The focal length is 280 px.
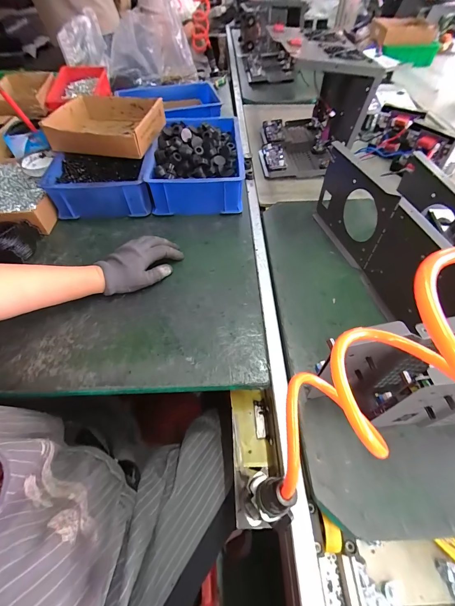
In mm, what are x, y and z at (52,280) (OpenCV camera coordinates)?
(-254, -32, 408)

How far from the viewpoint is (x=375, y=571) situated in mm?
333

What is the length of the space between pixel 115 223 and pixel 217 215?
0.216 metres

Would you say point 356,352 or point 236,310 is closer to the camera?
point 356,352

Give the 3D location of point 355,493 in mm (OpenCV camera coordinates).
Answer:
(141, 210, 310)

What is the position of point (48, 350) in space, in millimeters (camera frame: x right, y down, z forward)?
(-270, 72, 425)

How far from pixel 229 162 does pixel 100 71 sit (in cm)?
54.5

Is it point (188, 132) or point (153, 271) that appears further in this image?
point (188, 132)

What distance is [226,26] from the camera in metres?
1.464

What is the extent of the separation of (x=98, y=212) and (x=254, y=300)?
15.00 inches

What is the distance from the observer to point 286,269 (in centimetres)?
51.5

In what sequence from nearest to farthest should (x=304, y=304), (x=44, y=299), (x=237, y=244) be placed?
(x=44, y=299) → (x=304, y=304) → (x=237, y=244)

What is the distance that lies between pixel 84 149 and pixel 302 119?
634mm

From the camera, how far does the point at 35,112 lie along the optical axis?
0.702m

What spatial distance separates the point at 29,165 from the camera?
607mm

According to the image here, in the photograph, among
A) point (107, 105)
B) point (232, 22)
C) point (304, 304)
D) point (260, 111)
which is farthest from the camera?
point (232, 22)

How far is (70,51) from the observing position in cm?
85.6

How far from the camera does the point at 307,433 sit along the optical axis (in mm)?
350

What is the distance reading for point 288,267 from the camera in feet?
1.700

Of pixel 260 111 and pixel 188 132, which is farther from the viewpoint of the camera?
pixel 260 111

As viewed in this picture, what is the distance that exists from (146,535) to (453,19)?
6.542 feet

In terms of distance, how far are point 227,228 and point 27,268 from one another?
0.355 meters

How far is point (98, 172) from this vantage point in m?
0.635
